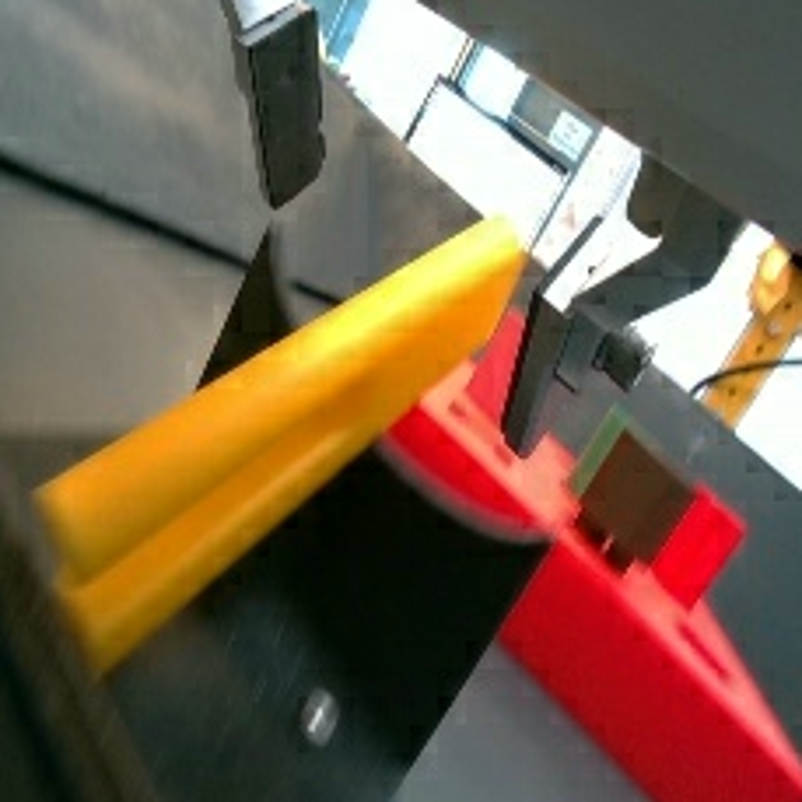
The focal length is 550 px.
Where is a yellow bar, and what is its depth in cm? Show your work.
Pixel: (393, 341)
Edges: (60, 548), (519, 273)
Size in the image = √((519 - 60)² + (548 - 273)²) = 535 px
Actual size ≈ 13.8 cm
Distance = focal length × actual size / size in the image = 550 × 13.8 / 535 = 14.2 cm
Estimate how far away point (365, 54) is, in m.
4.36
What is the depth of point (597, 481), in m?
0.28
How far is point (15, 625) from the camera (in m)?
0.08
